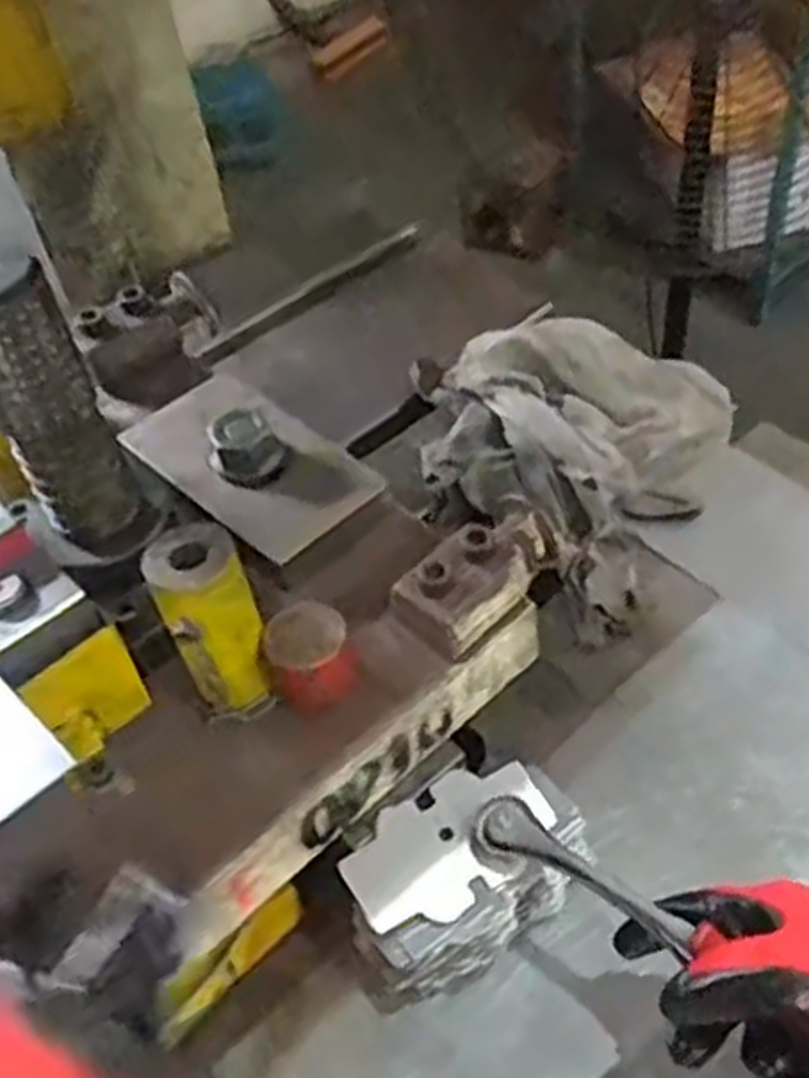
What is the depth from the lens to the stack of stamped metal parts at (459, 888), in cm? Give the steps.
Edge pixels: (354, 945), (580, 812)
Real size across the line of sight ~ 13.6 cm
Apparent size = sqrt((580 - 354)**2 + (945 - 812)**2) = 262 px
Focal length ~ 1090 px
Distance = focal length * real size / apparent size = 1090 * 13.6 / 262 = 56.6 cm
